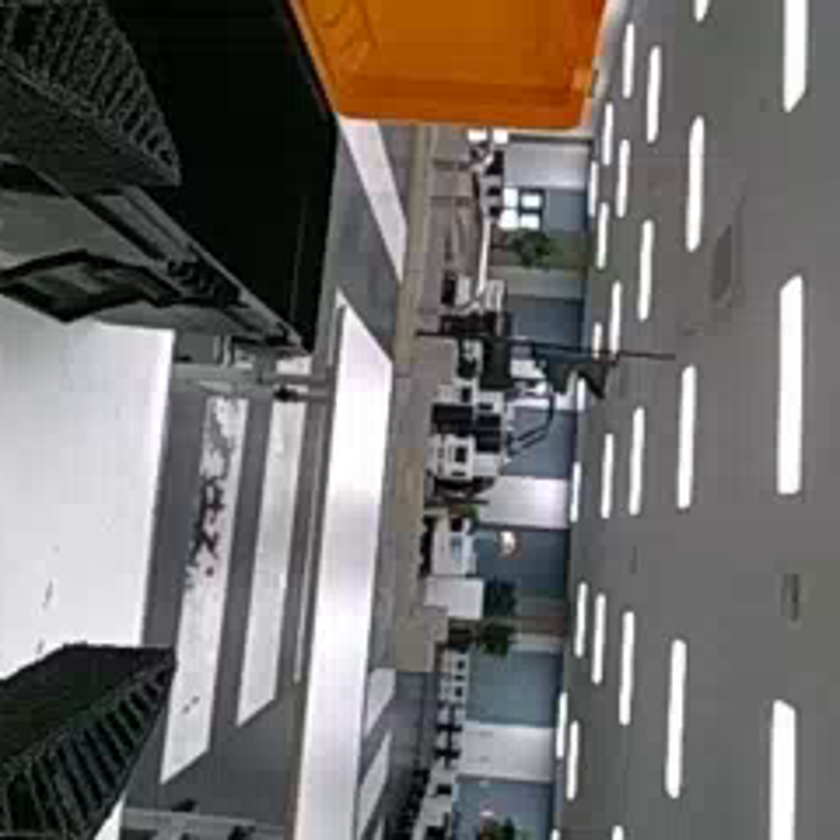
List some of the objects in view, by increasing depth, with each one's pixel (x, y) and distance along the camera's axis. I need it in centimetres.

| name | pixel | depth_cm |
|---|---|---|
| orange plastic bin | [516, 64] | 52.3 |
| green potted plant | [530, 250] | 1202.0 |
| green potted plant | [491, 638] | 1251.0 |

